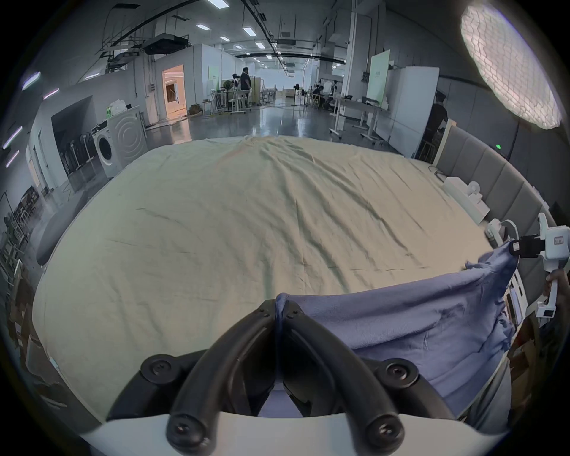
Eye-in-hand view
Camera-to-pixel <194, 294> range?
~0.8 ft
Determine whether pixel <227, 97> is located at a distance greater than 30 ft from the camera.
No
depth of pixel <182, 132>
~10.1 ft
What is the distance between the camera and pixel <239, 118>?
~12.2 ft
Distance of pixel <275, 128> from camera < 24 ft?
Yes
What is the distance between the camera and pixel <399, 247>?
~1.1 ft
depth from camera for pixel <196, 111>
~15.6 ft
